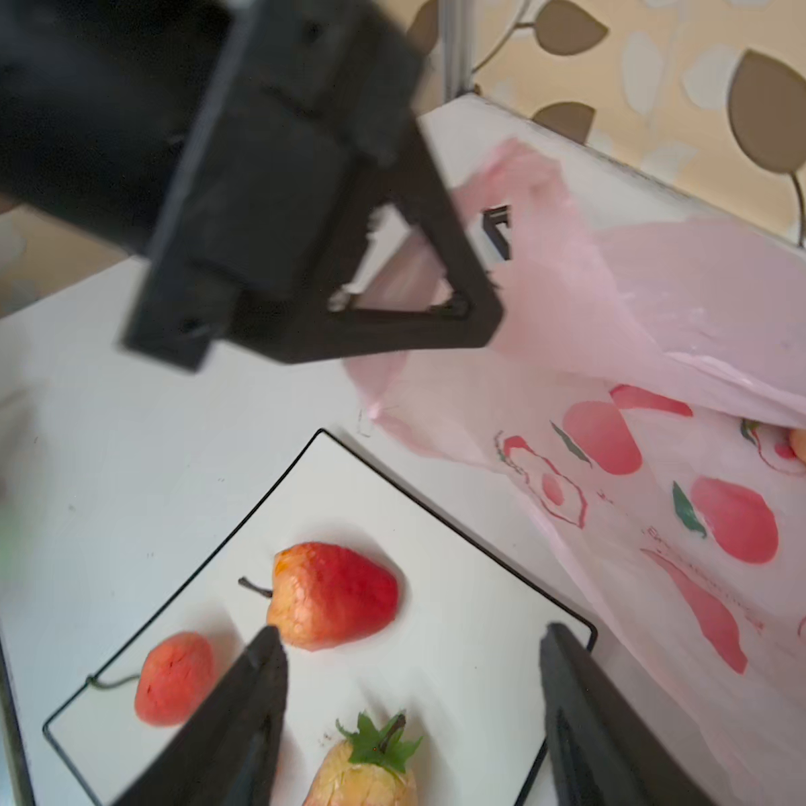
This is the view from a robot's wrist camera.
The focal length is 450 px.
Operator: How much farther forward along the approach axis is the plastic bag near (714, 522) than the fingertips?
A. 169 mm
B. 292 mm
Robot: A
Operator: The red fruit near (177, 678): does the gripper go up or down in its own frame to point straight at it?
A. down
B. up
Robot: A
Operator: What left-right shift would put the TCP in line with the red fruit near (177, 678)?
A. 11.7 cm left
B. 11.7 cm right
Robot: A
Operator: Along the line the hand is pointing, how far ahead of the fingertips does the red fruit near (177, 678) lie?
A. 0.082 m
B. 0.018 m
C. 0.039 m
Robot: A
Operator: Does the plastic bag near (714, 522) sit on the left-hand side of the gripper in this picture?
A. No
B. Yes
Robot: A
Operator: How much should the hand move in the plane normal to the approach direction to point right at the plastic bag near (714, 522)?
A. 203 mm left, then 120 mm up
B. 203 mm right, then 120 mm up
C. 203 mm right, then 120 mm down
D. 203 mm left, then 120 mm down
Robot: C
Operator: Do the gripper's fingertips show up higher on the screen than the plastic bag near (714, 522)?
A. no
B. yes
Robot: A
